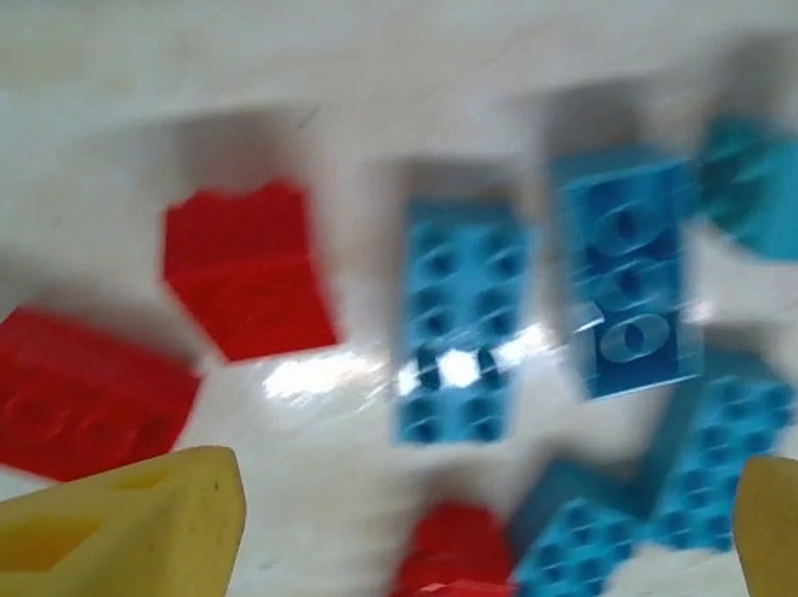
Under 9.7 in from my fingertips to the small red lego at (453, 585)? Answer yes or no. Yes.
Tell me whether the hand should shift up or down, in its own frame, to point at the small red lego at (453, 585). Down.
